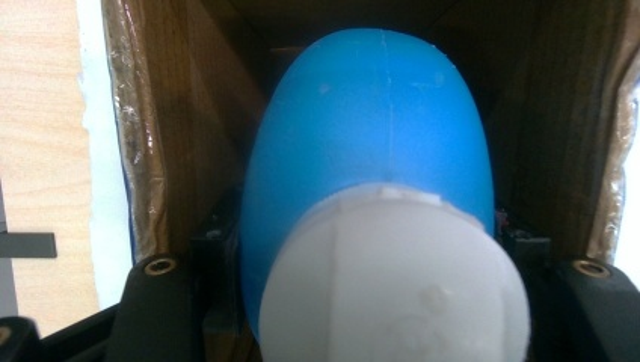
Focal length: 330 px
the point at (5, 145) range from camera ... 244 millimeters
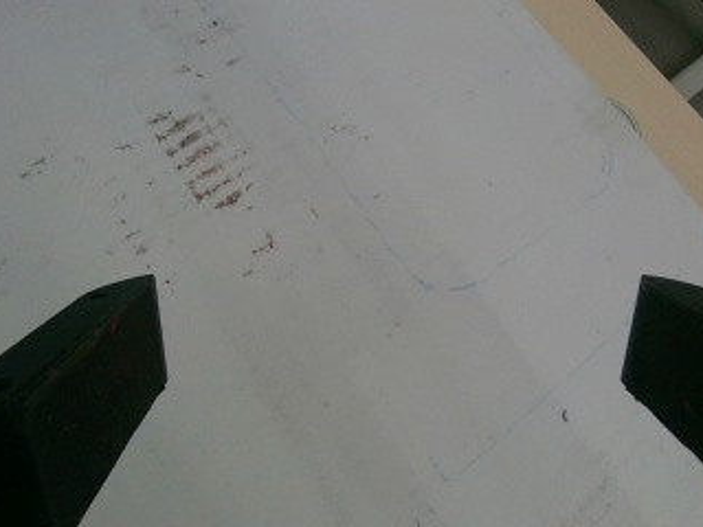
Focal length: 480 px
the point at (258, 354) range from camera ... 246 millimeters
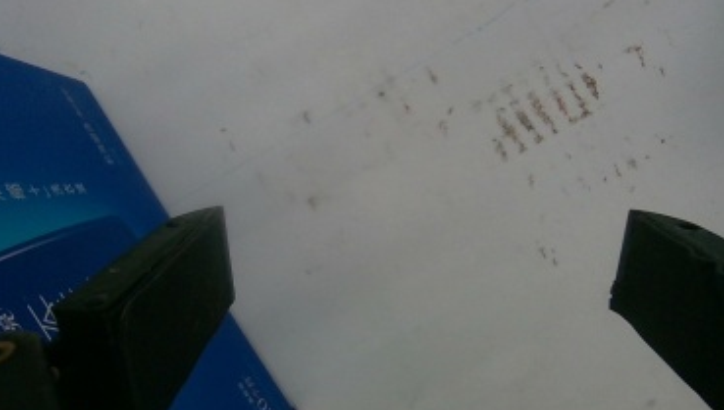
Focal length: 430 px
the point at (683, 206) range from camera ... 252 millimeters
